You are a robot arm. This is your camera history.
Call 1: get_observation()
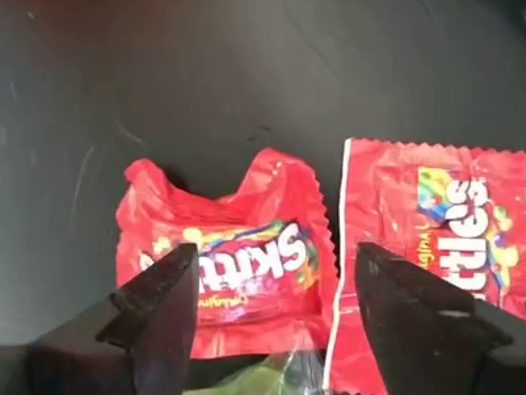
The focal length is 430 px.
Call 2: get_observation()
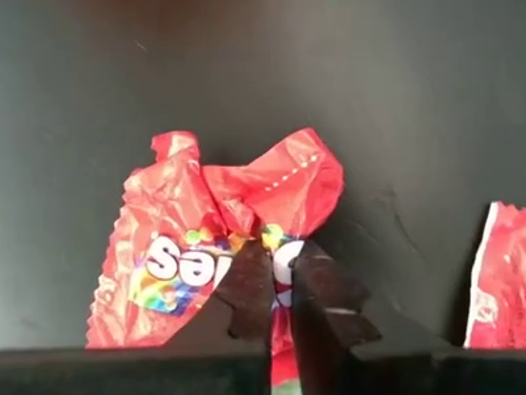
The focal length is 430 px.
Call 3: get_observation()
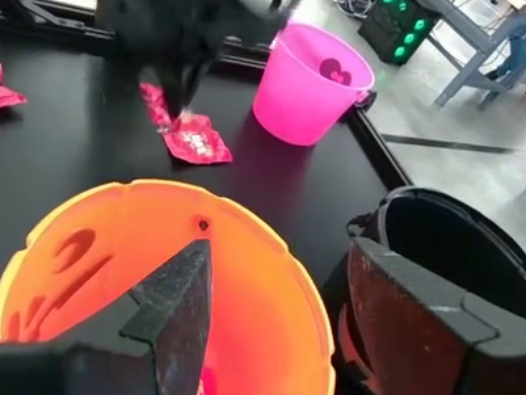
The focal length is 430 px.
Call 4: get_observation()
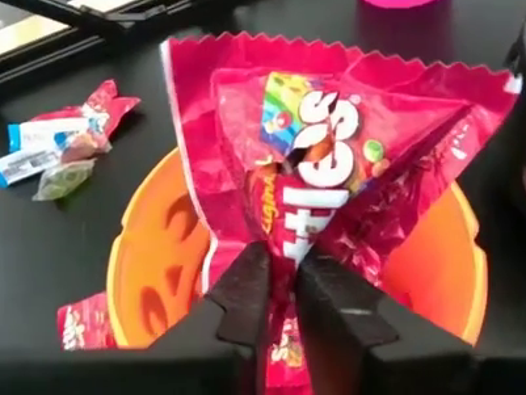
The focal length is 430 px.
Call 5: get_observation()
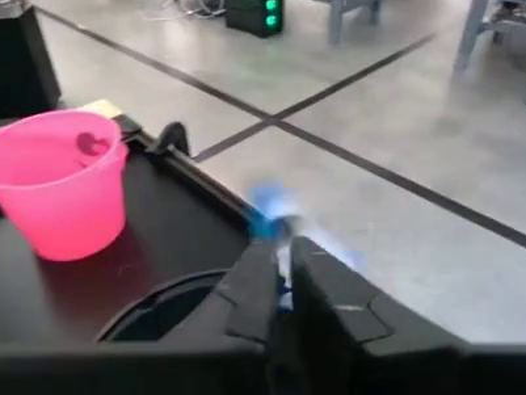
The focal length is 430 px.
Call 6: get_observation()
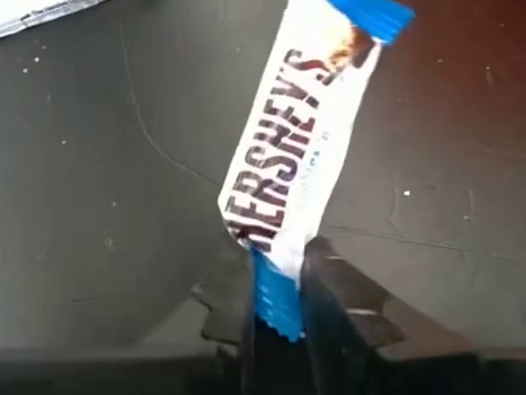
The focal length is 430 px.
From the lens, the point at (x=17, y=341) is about 10.1cm away.
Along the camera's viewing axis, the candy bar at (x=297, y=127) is 10.5cm out.
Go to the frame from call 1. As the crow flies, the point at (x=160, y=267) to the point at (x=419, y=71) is 11.0cm.
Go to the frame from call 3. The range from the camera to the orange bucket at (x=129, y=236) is 29.0cm.
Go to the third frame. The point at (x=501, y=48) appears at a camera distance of 342.9cm.
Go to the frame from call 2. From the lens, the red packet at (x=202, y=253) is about 11.0cm away.
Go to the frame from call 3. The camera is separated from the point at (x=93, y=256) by 28.4cm.
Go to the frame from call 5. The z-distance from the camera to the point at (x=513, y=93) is 252.8cm.
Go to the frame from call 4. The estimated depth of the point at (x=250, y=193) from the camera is 9.7cm.
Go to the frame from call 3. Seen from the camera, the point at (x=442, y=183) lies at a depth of 253.7cm.
